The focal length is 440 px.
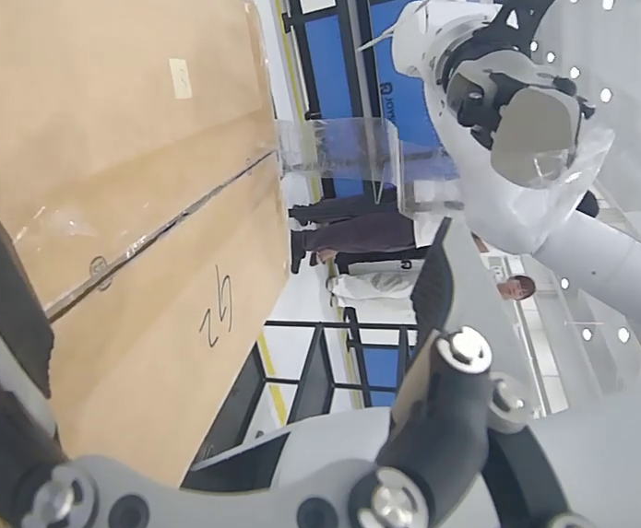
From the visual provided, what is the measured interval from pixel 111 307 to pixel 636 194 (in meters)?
5.86

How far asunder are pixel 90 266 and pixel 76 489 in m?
0.11

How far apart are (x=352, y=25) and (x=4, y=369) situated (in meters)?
1.08

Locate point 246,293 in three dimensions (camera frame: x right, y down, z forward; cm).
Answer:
(-5.0, 2.0, 30.4)

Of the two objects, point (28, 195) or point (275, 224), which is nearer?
point (28, 195)

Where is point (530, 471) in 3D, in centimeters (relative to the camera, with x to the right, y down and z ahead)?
(3.5, 3.4, 8.5)

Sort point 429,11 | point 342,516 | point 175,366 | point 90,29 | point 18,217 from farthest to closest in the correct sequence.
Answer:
point 429,11 > point 175,366 > point 90,29 > point 18,217 > point 342,516

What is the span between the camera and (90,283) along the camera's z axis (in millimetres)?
152

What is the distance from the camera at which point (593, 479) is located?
0.47 metres

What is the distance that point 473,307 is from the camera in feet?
0.34

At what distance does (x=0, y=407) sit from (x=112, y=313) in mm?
107

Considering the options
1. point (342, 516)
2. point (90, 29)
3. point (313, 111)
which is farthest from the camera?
point (313, 111)

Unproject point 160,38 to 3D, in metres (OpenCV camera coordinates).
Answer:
(-0.077, -0.110, 0.195)

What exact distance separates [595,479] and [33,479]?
20.76 inches

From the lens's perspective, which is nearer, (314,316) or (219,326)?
(219,326)

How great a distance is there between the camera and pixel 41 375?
0.268 feet

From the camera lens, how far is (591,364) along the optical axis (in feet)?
14.84

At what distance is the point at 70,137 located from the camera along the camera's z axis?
13.8 centimetres

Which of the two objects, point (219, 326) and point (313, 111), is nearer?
point (219, 326)

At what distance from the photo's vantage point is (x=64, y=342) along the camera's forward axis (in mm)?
139

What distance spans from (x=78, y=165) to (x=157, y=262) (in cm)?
6.5

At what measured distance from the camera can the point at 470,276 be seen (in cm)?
11.1

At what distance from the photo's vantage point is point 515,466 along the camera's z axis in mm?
85
